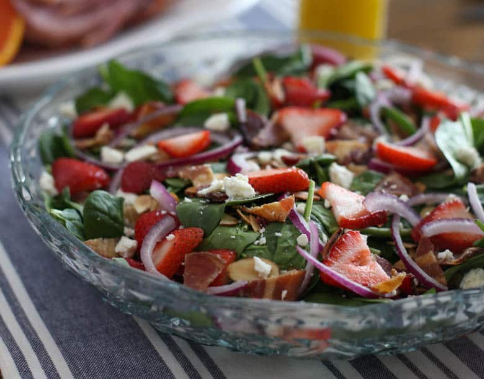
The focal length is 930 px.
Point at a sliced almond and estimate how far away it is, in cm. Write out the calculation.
Location: (249, 270)
Edges: (227, 271), (278, 268)
Size in pixels = √((278 - 227)² + (271 - 268)²) = 51 px
Actual size ≈ 2.3 cm
Depth = focal length · actual size / size in pixels = 930 · 2.3 / 51 = 41.9 cm
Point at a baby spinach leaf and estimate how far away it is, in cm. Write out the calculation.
Location: (280, 64)
Edges: (235, 72), (312, 57)
Size in pixels = √((312 - 235)² + (72 - 57)²) = 78 px
Actual size ≈ 5.1 cm
Depth = focal length · actual size / size in pixels = 930 · 5.1 / 78 = 60.8 cm
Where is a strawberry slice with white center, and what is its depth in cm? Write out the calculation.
Location: (354, 261)
Edges: (331, 246), (385, 281)
Size in pixels = √((385 - 331)² + (281 - 246)²) = 64 px
Actual size ≈ 2.9 cm
Depth = focal length · actual size / size in pixels = 930 · 2.9 / 64 = 42.1 cm
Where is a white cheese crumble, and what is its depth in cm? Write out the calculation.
Location: (238, 187)
Edges: (223, 180), (255, 194)
Size in pixels = √((255 - 223)² + (194 - 180)²) = 35 px
Actual size ≈ 1.6 cm
Depth = focal length · actual size / size in pixels = 930 · 1.6 / 35 = 42.5 cm
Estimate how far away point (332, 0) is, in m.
0.69
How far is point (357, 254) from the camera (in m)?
0.42
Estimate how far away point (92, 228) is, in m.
0.45
